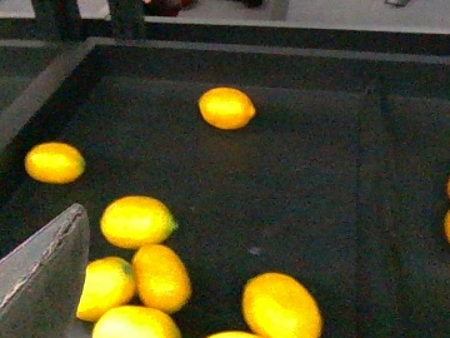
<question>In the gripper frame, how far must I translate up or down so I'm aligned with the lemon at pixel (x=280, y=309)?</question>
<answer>Down: 13.0 inches</answer>
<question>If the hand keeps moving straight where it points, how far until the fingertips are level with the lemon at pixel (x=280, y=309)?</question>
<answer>Roughly 9.6 inches</answer>
